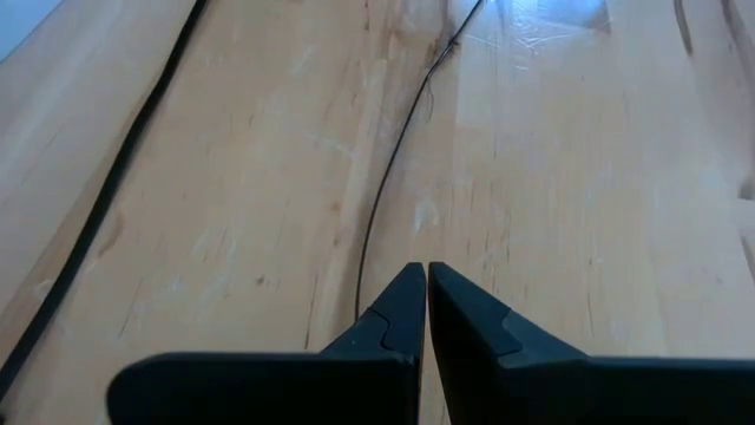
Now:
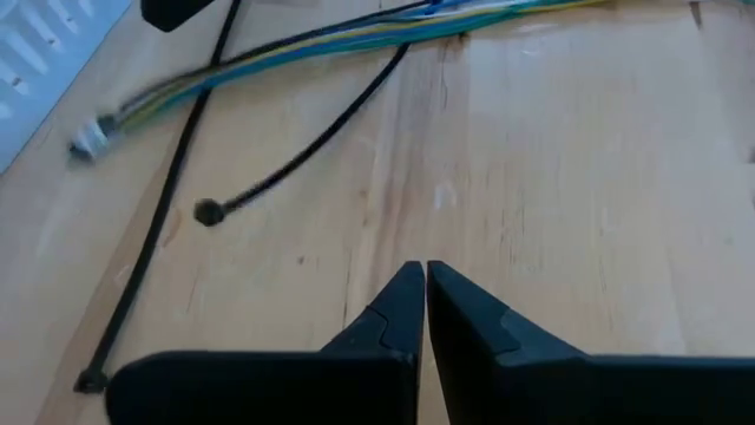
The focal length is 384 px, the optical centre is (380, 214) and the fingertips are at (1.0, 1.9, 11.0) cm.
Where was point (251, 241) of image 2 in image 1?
[203, 256]
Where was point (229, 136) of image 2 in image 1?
[186, 136]
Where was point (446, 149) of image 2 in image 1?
[429, 163]
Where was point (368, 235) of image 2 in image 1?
[339, 255]
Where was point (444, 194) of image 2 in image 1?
[425, 213]
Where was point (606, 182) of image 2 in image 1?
[596, 209]
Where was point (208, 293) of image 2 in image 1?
[146, 315]
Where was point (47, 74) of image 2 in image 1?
out of view
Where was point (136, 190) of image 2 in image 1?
[73, 186]
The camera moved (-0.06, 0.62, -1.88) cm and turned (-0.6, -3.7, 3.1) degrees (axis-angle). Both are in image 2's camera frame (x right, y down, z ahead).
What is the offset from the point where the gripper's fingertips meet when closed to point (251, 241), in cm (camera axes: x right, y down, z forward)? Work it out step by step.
Same point in image 1: (203, 256)
Lens distortion: small
With the camera's turn undone = (203, 256) rotated by (0.6, 3.7, -3.1) degrees = (235, 259)
Parallax in y = 259 − 241 = 18 px
Pixels from centre = 259 − 214 = 45 px
Depth = (focal length × move down − pixels from centre × move ahead) / parallax = (384 × 0.62 − 45 × (-1.88)) / 18 = (238.08 − (-84.6)) / 18 = 322.68 / 18 = 17.9 cm
Right of the camera = (x − centre x) × depth / focal length = (251 − 380) × 17.9 / 384 = -6.0 cm
Down from the camera = (y − centre y) × depth / focal length = (241 − 214) × 17.9 / 384 = 1.3 cm
Offset = (right, down, depth) − fingertips = (-6.0, 1.3, 17.9) − (1.0, 1.9, 11.0) = (-7.0, -0.6, 6.9) cm
Between the fingers? no
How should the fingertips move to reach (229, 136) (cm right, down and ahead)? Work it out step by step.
Same point in image 1: (186, 136)
Lens distortion: small
With the camera's turn undone = (186, 136) rotated by (0.6, 3.7, -3.1) degrees = (212, 144)
Parallax in x = 212 − 229 = -17 px
Pixels from centre = 212 − 380 = -168 px
Depth = (focal length × move right − pixels from centre × move ahead) / parallax = (384 × (-0.06) − (-168) × (-1.88)) / (-17) = (-23.04 − 315.84) / (-17) = -338.88 / (-17) = 19.9 cm
Right of the camera = (x − centre x) × depth / focal length = (229 − 380) × 19.9 / 384 = -7.8 cm
Down from the camera = (y − centre y) × depth / focal length = (136 − 214) × 19.9 / 384 = -4.0 cm
Offset = (right, down, depth) − fingertips = (-7.8, -4.0, 19.9) − (1.0, 1.9, 11.0) = (-8.8, -5.9, 8.9) cm
Between the fingers? no
